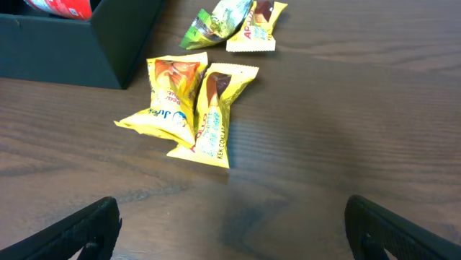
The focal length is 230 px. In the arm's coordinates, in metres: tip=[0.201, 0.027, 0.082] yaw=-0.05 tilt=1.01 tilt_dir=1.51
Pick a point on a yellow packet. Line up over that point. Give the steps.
Yellow packet: pixel (227, 76)
Going straight down, the gripper lands at: (225, 245)
Error right in the image ≈ 0.000 m
Error up in the image ≈ 0.139 m
Image right, in the arm's axes = (cos(yaw), sin(yaw)) = (cos(-0.05), sin(-0.05)) = (0.999, -0.050)
Image up, in the arm's axes = (-sin(yaw), cos(yaw)) = (0.050, 0.999)
Move = error right × image right + error up × image up = 0.000 × (0.999, -0.050) + 0.139 × (0.050, 0.999) = (0.007, 0.139) m
Goal = tip + move = (0.201, 0.027) + (0.007, 0.139) = (0.208, 0.166) m
Length of the move = √(0.007² + 0.139²) = 0.139 m
Already lined up (within 0.02 m)? 0.139 ≥ 0.02, so no
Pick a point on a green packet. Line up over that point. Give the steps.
Green packet: pixel (212, 28)
Going straight down, the gripper lands at: (225, 245)
Error right in the image ≈ -0.019 m
Error up in the image ≈ 0.210 m
Image right, in the arm's axes = (cos(yaw), sin(yaw)) = (cos(-0.05), sin(-0.05)) = (0.999, -0.050)
Image up, in the arm's axes = (-sin(yaw), cos(yaw)) = (0.050, 0.999)
Move = error right × image right + error up × image up = -0.019 × (0.999, -0.050) + 0.210 × (0.050, 0.999) = (-0.008, 0.211) m
Goal = tip + move = (0.201, 0.027) + (-0.008, 0.211) = (0.193, 0.238) m
Length of the move = √((-0.008)² + 0.211²) = 0.211 m
Already lined up (within 0.02 m)? 0.211 ≥ 0.02, so no
